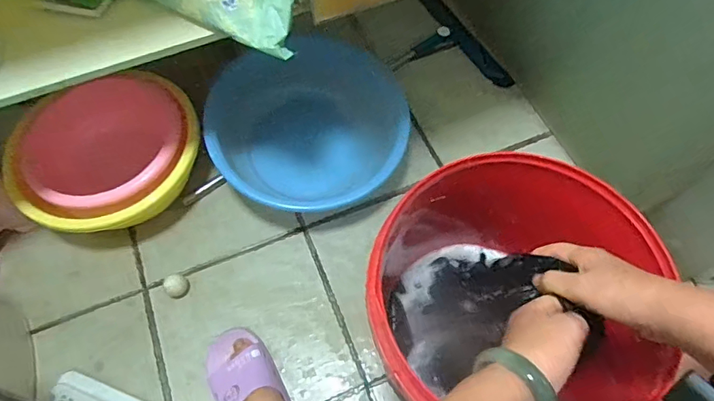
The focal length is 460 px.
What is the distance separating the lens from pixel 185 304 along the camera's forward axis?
0.83 meters

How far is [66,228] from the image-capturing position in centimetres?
78.8

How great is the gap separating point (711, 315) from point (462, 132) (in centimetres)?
71.3

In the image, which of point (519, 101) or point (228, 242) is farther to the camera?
point (519, 101)

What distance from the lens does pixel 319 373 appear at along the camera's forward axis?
0.76 meters

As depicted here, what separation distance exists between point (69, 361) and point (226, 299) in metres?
0.27

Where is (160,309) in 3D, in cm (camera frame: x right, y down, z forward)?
(-34.8, 19.3, 82.2)

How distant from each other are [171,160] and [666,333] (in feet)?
2.60

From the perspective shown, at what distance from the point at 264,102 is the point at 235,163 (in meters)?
0.13

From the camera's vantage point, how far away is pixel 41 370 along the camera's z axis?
2.545 feet

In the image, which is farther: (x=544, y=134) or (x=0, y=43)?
(x=544, y=134)

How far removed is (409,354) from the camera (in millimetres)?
665

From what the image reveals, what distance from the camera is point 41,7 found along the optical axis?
0.60 m

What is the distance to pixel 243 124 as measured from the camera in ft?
2.94

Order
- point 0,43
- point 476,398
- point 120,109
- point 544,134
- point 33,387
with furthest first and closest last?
point 544,134 > point 120,109 > point 33,387 > point 0,43 > point 476,398

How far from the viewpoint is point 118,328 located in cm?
79.9

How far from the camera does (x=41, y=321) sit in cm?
82.8

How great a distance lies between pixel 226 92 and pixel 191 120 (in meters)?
0.08

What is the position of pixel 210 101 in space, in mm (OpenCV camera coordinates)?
(-272, -184, 863)

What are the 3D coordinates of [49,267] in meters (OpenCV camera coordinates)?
(-0.559, 0.122, 0.844)

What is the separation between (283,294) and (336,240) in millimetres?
143

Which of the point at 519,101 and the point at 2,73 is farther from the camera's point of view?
the point at 519,101

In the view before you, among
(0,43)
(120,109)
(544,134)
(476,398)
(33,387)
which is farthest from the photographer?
(544,134)
